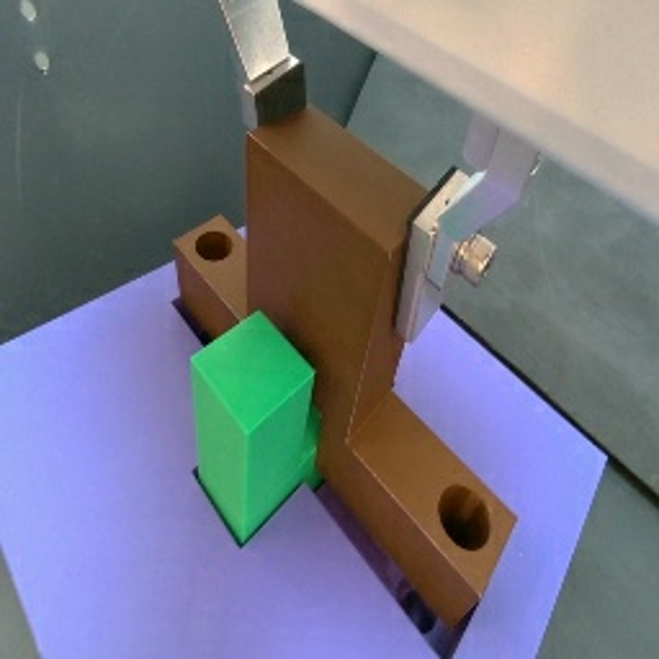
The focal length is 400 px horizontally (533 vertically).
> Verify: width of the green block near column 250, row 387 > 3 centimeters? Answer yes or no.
yes
